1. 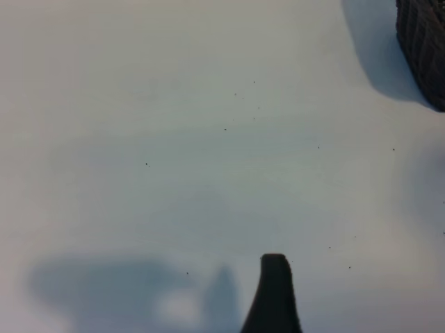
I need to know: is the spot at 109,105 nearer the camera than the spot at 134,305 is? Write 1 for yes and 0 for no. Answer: 0
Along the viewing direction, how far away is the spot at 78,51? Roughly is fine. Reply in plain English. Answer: Somewhere near 44 cm.
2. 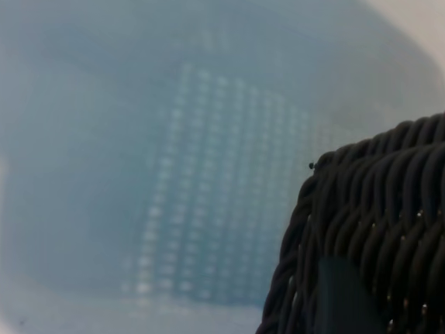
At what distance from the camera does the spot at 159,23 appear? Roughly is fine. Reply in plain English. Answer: The spot at 159,23 sits about 24 cm away.
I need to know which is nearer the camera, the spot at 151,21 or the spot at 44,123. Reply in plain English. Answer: The spot at 44,123 is nearer the lens.
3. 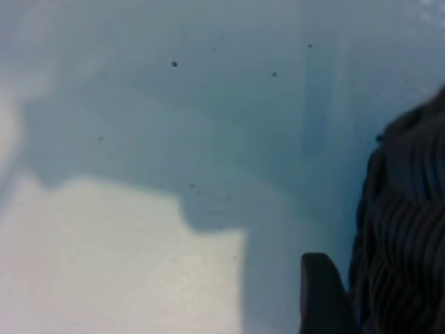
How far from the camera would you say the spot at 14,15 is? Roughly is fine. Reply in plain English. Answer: I'd estimate 13 cm.
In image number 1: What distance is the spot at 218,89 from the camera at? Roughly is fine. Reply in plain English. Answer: I'd say 42 cm.
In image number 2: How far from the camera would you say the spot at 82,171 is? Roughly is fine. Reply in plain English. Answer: That's 22 cm.
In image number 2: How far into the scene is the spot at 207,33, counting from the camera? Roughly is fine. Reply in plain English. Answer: The depth is 26 cm.
